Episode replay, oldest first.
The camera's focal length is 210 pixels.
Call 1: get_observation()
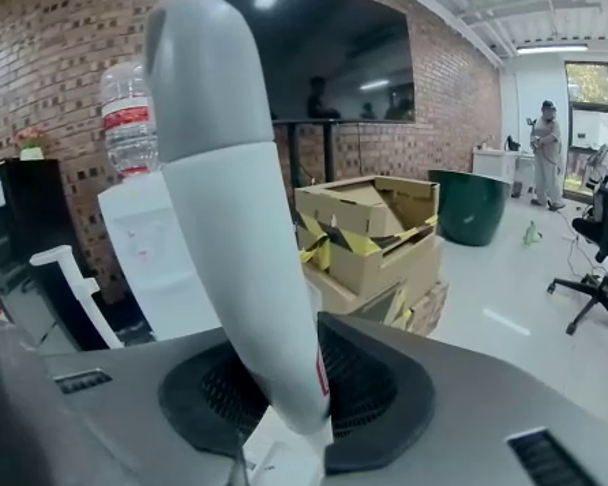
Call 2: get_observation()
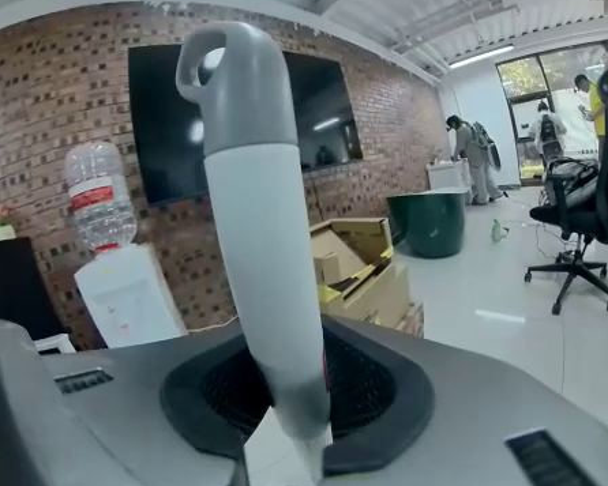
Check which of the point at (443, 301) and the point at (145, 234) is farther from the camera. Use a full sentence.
When the point at (443, 301) and the point at (145, 234) are compared by camera distance, the farther is the point at (443, 301).

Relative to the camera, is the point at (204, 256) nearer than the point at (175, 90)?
no

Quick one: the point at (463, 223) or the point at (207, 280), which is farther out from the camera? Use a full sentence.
When the point at (207, 280) and the point at (463, 223) are compared by camera distance, the farther is the point at (463, 223).

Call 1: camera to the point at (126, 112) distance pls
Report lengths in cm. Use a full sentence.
The camera depth at the point at (126, 112) is 53.6 cm.

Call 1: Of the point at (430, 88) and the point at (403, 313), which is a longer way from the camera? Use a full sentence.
Of the point at (430, 88) and the point at (403, 313), the one sitting further away is the point at (430, 88).

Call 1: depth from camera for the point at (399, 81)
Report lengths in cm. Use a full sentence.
The point at (399, 81) sits 94.4 cm from the camera.

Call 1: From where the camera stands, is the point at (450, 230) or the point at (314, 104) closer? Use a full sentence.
Between the point at (450, 230) and the point at (314, 104), the lens is nearest to the point at (314, 104).

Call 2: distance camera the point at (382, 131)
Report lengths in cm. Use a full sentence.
The point at (382, 131) sits 223.0 cm from the camera.

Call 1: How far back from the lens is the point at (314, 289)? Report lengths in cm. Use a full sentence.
The camera sees the point at (314, 289) at a depth of 70.1 cm.

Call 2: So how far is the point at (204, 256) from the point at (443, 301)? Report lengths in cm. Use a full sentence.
Measured in 3D, the distance from the point at (204, 256) to the point at (443, 301) is 172.4 cm.

